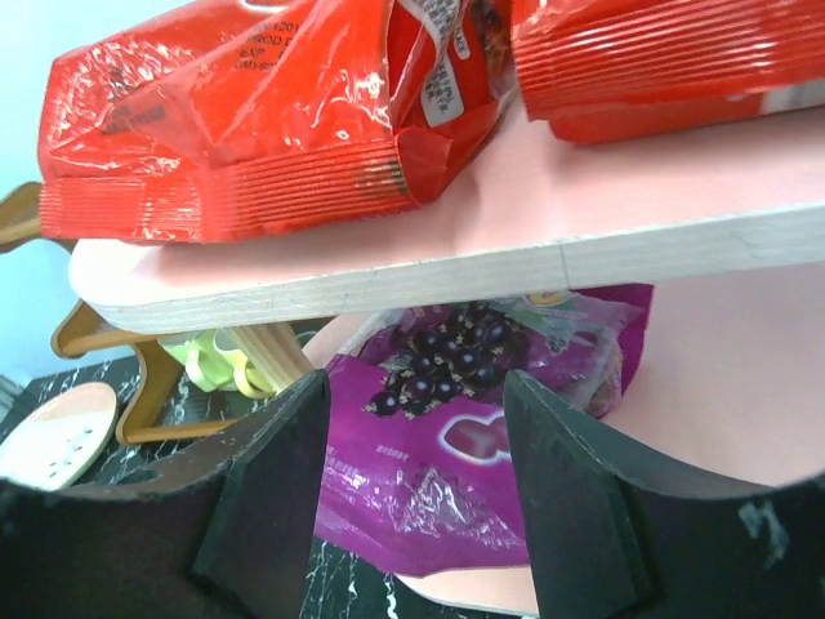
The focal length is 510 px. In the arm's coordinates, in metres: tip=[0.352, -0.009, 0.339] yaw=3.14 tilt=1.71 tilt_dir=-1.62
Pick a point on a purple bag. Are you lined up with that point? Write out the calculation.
Purple bag: at (419, 495)
Where the gripper would land if lowered vertically: (411, 380)
Gap right in the picture ≈ -0.023 m
Gap up in the picture ≈ 0.005 m (measured in the arm's xy plane; from this camera angle, the point appears below the landing spot)
Picture right, in the arm's axes = (cos(yaw), sin(yaw)) = (cos(3.14), sin(3.14)) = (-1.000, 0.002)
Picture up, in the arm's axes = (-sin(yaw), cos(yaw)) = (-0.002, -1.000)
Move = gap right * picture right + gap up * picture up = -0.023 * (-1.000, 0.002) + 0.005 * (-0.002, -1.000) = (0.023, -0.005) m
Goal = tip + move = (0.352, -0.009) + (0.023, -0.005) = (0.375, -0.014) m
Length of the move = sqrt(0.023^2 + (-0.005)^2) = 0.024 m
Lined up (within 0.02 m)? 0.024 >= 0.02, so no
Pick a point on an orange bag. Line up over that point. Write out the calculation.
Orange bag: at (227, 119)
Where the gripper would land if lowered vertically: (411, 380)
Gap right in the picture ≈ -0.018 m
Gap up in the picture ≈ 0.020 m
Picture right, in the arm's axes = (cos(yaw), sin(yaw)) = (cos(3.14), sin(3.14)) = (-1.000, 0.002)
Picture up, in the arm's axes = (-sin(yaw), cos(yaw)) = (-0.002, -1.000)
Move = gap right * picture right + gap up * picture up = -0.018 * (-1.000, 0.002) + 0.020 * (-0.002, -1.000) = (0.018, -0.020) m
Goal = tip + move = (0.352, -0.009) + (0.018, -0.020) = (0.370, -0.029) m
Length of the move = sqrt(0.018^2 + (-0.020)^2) = 0.027 m
Lined up before the move (within 0.02 m)? 0.027 >= 0.02, so no
